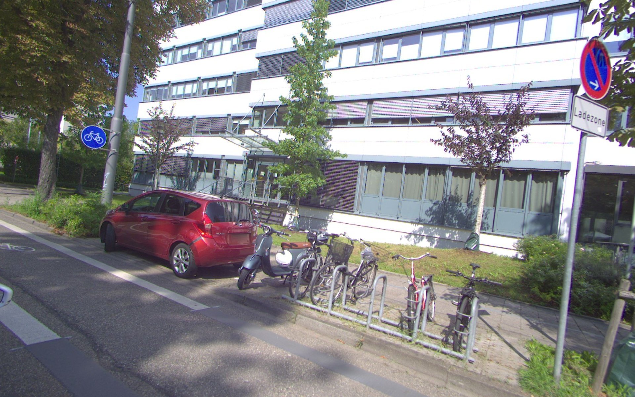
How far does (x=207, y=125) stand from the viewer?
25.5 m

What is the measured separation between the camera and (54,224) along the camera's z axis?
29.4ft

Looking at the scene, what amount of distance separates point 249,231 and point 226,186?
14.0 m

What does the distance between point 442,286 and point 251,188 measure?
11.6 m

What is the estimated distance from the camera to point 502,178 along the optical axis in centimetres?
1329

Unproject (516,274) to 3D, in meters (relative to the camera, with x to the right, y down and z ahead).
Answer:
(5.20, 1.69, 8.59)

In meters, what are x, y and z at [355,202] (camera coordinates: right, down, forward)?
(1.87, -0.23, 16.61)

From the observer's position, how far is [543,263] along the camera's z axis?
7.78 m

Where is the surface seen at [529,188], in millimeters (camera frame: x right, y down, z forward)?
(8249, -735, 12788)

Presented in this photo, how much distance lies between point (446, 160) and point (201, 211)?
11569 millimetres

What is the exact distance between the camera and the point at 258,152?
66.1 ft

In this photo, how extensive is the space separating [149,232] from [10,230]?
14.6ft

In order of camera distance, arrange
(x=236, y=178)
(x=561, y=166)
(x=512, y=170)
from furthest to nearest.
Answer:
(x=236, y=178)
(x=512, y=170)
(x=561, y=166)

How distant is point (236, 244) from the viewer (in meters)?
6.15

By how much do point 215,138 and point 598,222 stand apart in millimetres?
23450

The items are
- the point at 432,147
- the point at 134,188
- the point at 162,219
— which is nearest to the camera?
the point at 162,219

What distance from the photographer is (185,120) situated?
25.3m

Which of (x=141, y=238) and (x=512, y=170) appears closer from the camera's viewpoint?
(x=141, y=238)

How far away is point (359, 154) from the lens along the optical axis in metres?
16.5

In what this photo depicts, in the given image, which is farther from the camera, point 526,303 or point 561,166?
point 561,166

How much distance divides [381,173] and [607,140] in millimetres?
12590

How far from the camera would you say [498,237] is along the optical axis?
13163mm

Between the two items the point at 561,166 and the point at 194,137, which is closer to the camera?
the point at 561,166
